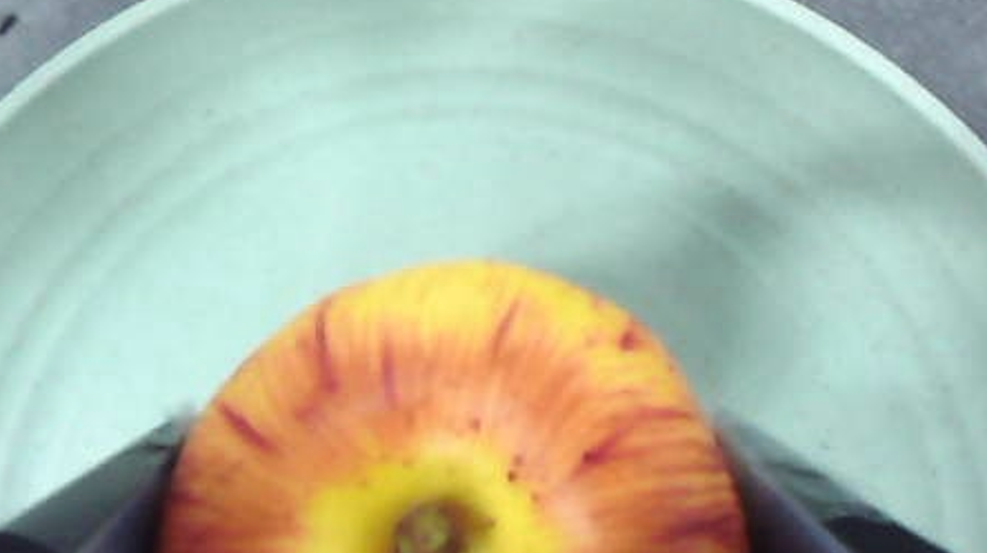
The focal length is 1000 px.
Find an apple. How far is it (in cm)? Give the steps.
Pixel: (461, 489)
Edge pixels: (163, 523), (743, 523)
Size in the image = 743 - 163 = 580 px
Real size ~ 6.1 cm
Depth = focal length * real size / size in the image = 1000 * 6.1 / 580 = 10.5 cm
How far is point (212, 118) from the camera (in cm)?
18.3
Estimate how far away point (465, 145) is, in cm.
18.0
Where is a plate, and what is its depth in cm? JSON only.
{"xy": [332, 112], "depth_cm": 18.3}
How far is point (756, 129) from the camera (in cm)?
16.7
